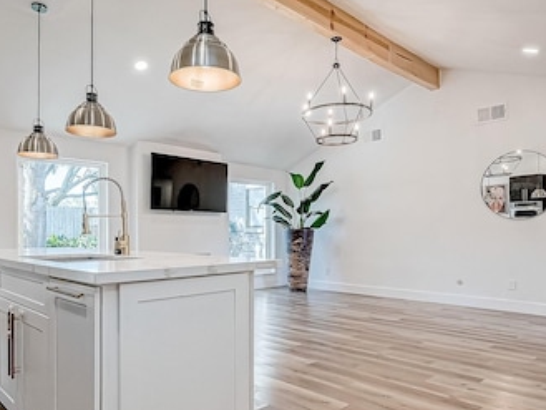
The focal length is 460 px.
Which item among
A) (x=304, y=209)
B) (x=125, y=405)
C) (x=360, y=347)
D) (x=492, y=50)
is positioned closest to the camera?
(x=125, y=405)

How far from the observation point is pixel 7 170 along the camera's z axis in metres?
5.29

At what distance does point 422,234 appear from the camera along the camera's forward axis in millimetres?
6928

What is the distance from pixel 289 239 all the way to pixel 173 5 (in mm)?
4674

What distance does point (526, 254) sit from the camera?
5976 millimetres

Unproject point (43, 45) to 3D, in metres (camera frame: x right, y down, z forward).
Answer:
(-2.15, -1.47, 4.21)

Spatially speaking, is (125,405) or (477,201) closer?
(125,405)

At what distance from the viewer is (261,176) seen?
838 cm

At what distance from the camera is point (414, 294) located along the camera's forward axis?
6.95 meters

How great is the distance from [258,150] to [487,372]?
203 inches

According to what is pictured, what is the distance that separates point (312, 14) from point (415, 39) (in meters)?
1.56

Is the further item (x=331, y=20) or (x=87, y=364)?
(x=331, y=20)

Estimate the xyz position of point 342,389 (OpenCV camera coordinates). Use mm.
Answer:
(460, 1255, 3059)

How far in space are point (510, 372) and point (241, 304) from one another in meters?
2.52

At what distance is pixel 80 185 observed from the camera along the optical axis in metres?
5.99

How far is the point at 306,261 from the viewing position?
7.93 metres

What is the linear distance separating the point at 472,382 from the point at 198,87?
2.71 metres

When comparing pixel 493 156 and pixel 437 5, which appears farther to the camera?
pixel 493 156

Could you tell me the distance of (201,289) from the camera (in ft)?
6.15

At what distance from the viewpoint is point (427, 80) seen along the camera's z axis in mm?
6434

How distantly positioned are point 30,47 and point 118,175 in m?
2.46

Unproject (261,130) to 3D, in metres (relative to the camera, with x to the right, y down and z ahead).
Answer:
(-0.21, -1.13, 7.15)

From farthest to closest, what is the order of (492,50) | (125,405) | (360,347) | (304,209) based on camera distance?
1. (304,209)
2. (492,50)
3. (360,347)
4. (125,405)
